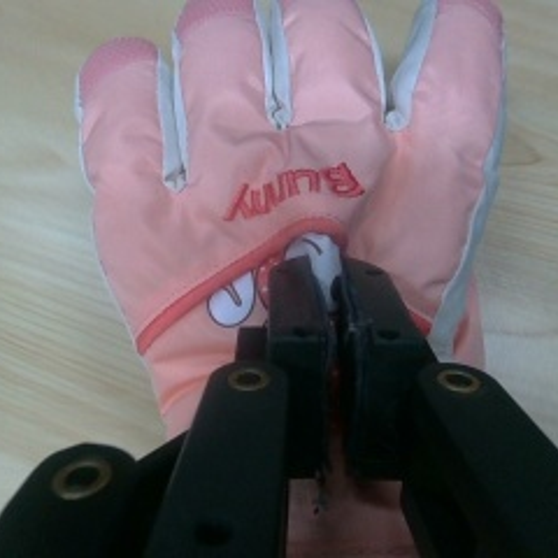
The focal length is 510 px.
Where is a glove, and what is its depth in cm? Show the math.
Pixel: (261, 159)
Opposite edges: (94, 217), (484, 217)
Apparent size = 484 - 94 = 390 px
Actual size ≈ 10.0 cm
Distance from the camera = focal length × actual size / apparent size = 510 × 10.0 / 390 = 13.1 cm
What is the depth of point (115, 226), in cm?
13.0
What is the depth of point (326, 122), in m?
0.13
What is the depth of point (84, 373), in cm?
15.2
